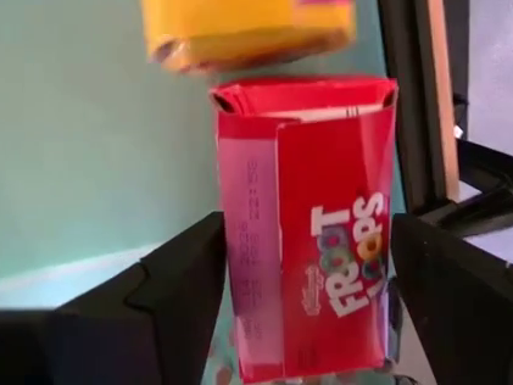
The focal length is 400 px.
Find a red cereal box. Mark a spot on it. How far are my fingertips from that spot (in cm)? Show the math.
Where the fingertips would meet: at (314, 230), depth ≈ 10.9 cm
Red cereal box: at (306, 127), depth ≈ 8.3 cm
Forward = object depth - fingertip depth = 8.3 - 10.9 = -2.6 cm
Right of the fingertips ≈ -0.4 cm
Down from the fingertips ≈ -2.6 cm
Straight-line distance = √(forward² + right² + down²) = √((-2.6)² + (-0.4)² + (-2.6)²) = 3.7 cm
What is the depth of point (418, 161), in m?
0.20
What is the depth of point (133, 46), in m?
0.19
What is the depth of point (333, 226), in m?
0.09
